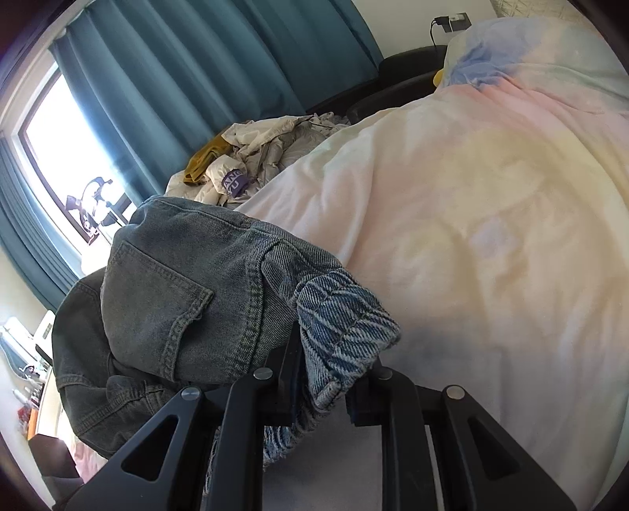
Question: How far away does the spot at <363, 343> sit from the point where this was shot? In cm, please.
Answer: Looks like 8.2 cm.

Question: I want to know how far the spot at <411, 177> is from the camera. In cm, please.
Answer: 24.2 cm from the camera.

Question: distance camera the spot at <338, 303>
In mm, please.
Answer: About 94 mm.

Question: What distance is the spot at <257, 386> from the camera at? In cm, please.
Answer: The camera is 7.0 cm from the spot at <257, 386>.

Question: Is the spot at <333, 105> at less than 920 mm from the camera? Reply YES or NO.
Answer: NO

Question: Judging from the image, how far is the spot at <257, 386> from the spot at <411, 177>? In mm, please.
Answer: 251 mm

